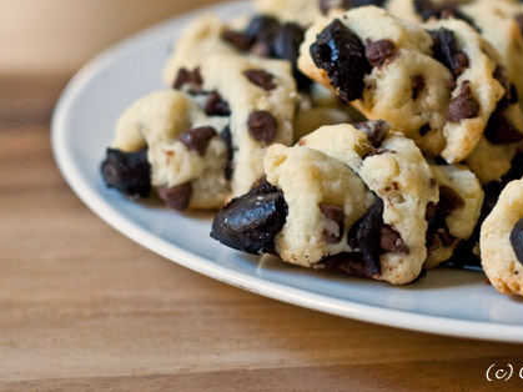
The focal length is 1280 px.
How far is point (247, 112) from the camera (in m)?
0.279
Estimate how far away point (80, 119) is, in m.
0.335
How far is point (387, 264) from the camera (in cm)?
25.1
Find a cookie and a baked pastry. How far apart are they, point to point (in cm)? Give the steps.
Cookie: at (416, 79), depth ≈ 26.8 cm
Baked pastry: at (353, 204), depth ≈ 25.1 cm
Gap in the image plane ≈ 2.9 cm
Depth gap = 26.8 − 25.1 = 1.7 cm
Straight-line distance = √(gap in the image plane² + depth gap²) = √(2.9² + 1.7²) = 3.4 cm
